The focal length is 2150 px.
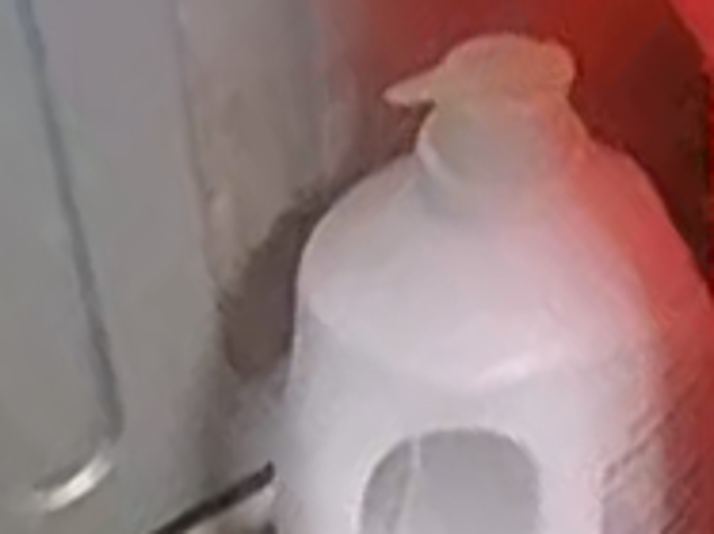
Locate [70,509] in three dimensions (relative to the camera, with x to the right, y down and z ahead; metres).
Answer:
(-0.110, 0.094, 0.840)

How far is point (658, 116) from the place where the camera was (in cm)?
88.2

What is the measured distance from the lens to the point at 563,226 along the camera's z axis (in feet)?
2.48

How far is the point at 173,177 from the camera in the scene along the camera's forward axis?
2.600 feet

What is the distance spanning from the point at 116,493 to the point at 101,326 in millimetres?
80

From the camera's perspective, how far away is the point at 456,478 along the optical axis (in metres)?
0.80

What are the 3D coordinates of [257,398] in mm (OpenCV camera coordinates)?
(-40, 53, 873)

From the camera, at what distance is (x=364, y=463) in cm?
80.2

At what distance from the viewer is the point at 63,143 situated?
75.5cm

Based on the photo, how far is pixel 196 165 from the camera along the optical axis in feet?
2.61

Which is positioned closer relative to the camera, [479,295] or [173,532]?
[479,295]

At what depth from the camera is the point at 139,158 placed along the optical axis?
2.552ft

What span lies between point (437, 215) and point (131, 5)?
0.13m

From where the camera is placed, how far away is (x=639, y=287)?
2.516ft

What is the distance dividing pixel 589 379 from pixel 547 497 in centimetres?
5.7

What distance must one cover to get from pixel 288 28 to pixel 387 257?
8.9 centimetres

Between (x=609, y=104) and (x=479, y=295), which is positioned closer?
(x=479, y=295)

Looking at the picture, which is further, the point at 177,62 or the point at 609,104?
the point at 609,104

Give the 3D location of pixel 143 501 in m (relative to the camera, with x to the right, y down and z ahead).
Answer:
(-0.085, 0.093, 0.862)

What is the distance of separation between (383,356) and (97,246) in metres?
0.11

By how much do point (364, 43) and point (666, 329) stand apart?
15.4 centimetres
